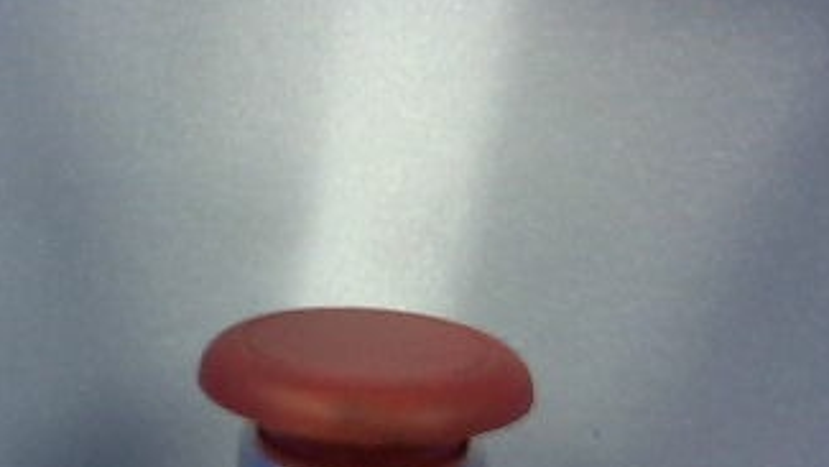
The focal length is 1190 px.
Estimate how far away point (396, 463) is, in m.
0.14
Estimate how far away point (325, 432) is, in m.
0.14
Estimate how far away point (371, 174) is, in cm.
17.9
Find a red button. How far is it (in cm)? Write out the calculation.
Location: (399, 386)
Edge pixels: (205, 387), (531, 387)
Size in pixels = 531 - 205 = 326 px
Actual size ~ 4.2 cm
Depth = focal length * actual size / size in pixels = 1190 * 4.2 / 326 = 15.3 cm
